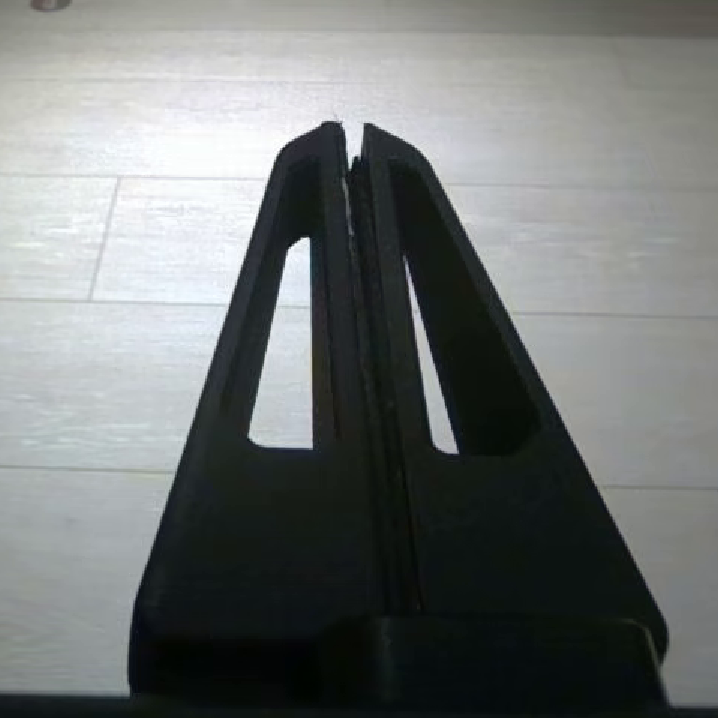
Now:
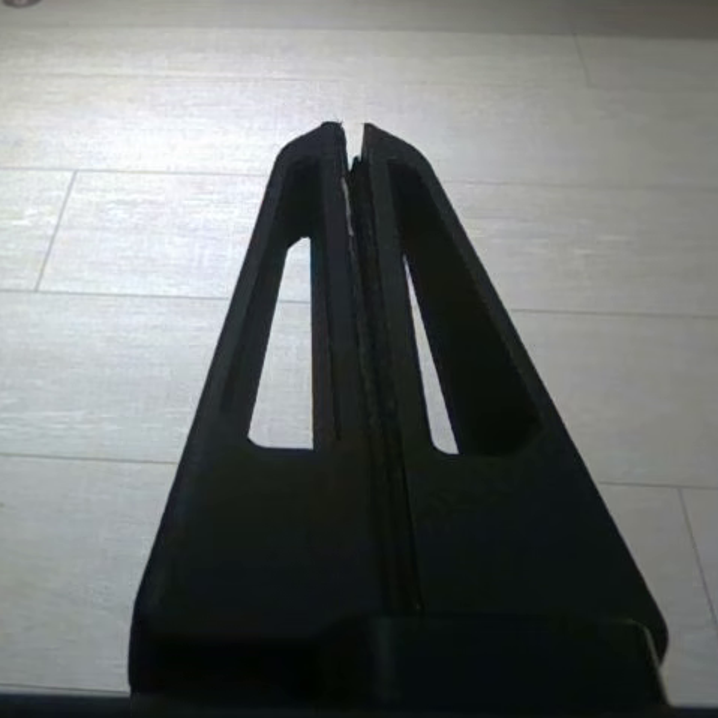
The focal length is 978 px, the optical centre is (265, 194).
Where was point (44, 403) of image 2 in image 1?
[107, 416]
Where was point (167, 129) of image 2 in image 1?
[209, 134]
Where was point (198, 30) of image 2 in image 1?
[232, 34]
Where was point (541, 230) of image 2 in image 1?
[594, 232]
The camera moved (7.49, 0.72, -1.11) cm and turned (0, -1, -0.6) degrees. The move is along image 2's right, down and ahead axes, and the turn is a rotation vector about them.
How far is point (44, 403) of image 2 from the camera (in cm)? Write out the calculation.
In image 1: (107, 416)
Lens distortion: small
Without the rotation = (107, 416) rotated by (0, 1, 0.6) degrees = (122, 414)
Parallax in x = 122 - 44 = 78 px
Pixels from centre = 122 - 265 = -143 px
Depth = (focal length * move right - pixels from centre * move ahead) / parallax = (978 * 7.49 - (-143) * (-1.11)) / 78 = (7325.22 - 158.73) / 78 = 7166.49 / 78 = 91.9 cm
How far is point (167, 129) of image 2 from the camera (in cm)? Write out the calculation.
In image 1: (209, 134)
Lens distortion: small
Without the rotation = (209, 134) rotated by (0, 1, 0.6) degrees = (227, 134)
Parallax in x = 227 - 167 = 60 px
Pixels from centre = 227 - 265 = -38 px
Depth = (focal length * move right - pixels from centre * move ahead) / parallax = (978 * 7.49 - (-38) * (-1.11)) / 60 = (7325.22 - 42.18) / 60 = 7283.04 / 60 = 121.4 cm
